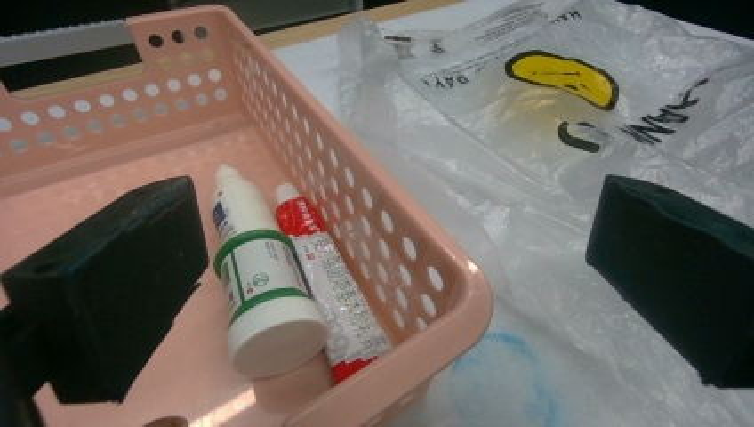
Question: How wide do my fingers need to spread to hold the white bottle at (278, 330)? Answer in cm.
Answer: 3.5 cm

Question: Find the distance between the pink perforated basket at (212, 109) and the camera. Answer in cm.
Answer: 30.5 cm

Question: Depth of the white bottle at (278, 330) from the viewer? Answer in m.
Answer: 0.151 m

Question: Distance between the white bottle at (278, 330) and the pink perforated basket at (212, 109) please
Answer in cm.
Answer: 22.1 cm

